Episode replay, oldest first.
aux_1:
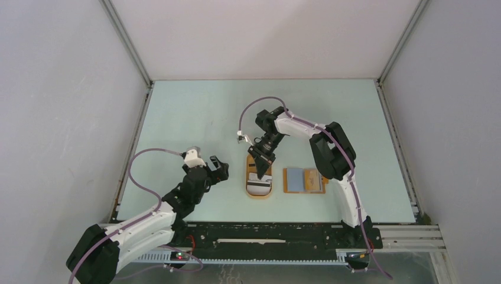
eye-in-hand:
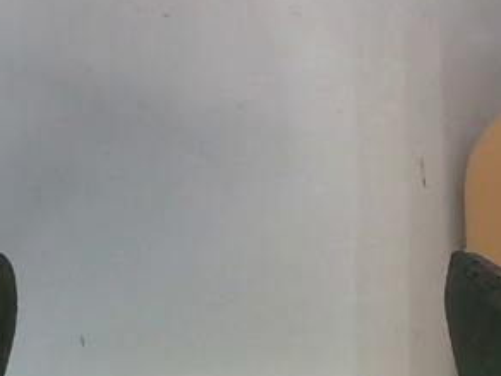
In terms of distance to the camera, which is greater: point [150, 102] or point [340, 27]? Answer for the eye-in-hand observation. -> Point [340, 27]
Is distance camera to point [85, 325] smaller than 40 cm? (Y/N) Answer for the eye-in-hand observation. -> Y
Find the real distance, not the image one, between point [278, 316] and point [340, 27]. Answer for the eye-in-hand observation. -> ~10.0 cm
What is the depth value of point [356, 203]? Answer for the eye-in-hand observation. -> ~23.7 cm
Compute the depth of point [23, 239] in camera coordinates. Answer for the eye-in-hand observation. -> ~18.9 cm
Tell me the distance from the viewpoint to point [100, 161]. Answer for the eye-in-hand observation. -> ~20.2 cm
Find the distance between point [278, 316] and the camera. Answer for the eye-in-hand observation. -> ~21.7 cm
